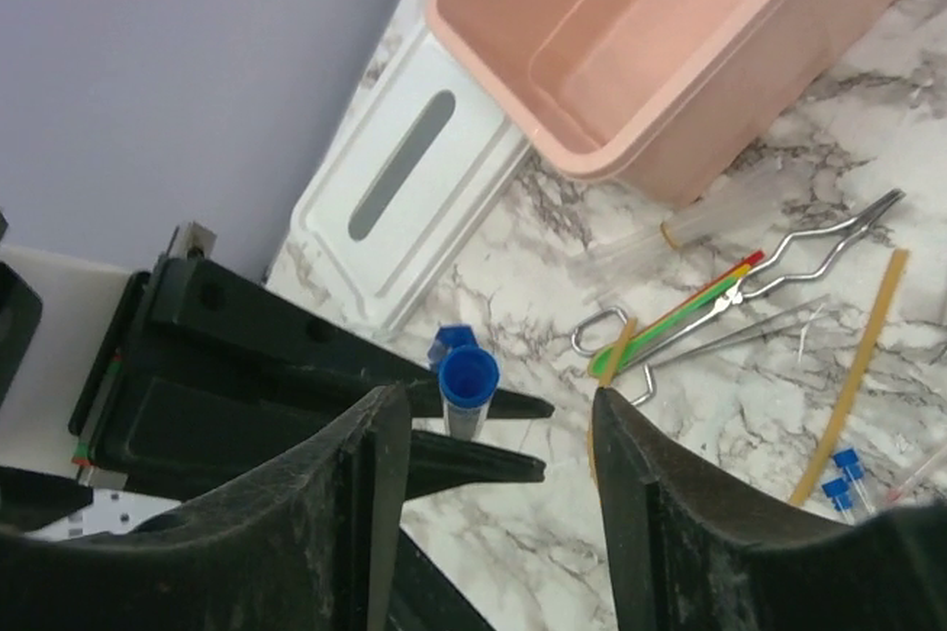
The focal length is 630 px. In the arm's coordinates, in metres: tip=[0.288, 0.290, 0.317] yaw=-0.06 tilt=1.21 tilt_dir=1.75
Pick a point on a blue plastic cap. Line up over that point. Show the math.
Blue plastic cap: pixel (469, 376)
Where the gripper would land: (499, 398)
Gap right in the picture ~ -0.001 m
Gap up in the picture ~ 0.005 m
Picture right, in the arm's axes = (cos(yaw), sin(yaw)) = (cos(-0.06), sin(-0.06)) = (0.998, -0.060)
Picture up, in the arm's axes = (-sin(yaw), cos(yaw)) = (0.060, 0.998)
Move = gap right * picture right + gap up * picture up = -0.001 * (0.998, -0.060) + 0.005 * (0.060, 0.998) = (-0.001, 0.005) m
New position = tip + move = (0.288, 0.290) + (-0.001, 0.005) = (0.287, 0.295) m
Distance to move = sqrt((-0.001)**2 + 0.005**2) = 0.005 m
Lined up already (within 0.02 m)? 0.005 < 0.02, so yes
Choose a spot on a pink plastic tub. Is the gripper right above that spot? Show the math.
Pink plastic tub: pixel (643, 64)
Where the gripper would land: (499, 398)
Gap right in the picture ~ -0.061 m, ignoring height (the point only appears right of the landing spot because of the viewpoint)
Gap up in the picture ~ 0.300 m
Picture right, in the arm's axes = (cos(yaw), sin(yaw)) = (cos(-0.06), sin(-0.06)) = (0.998, -0.060)
Picture up, in the arm's axes = (-sin(yaw), cos(yaw)) = (0.060, 0.998)
Move = gap right * picture right + gap up * picture up = -0.061 * (0.998, -0.060) + 0.300 * (0.060, 0.998) = (-0.043, 0.303) m
New position = tip + move = (0.288, 0.290) + (-0.043, 0.303) = (0.245, 0.593) m
Distance to move = sqrt((-0.043)**2 + 0.303**2) = 0.306 m
Lined up (within 0.02 m)? 0.306 >= 0.02, so no
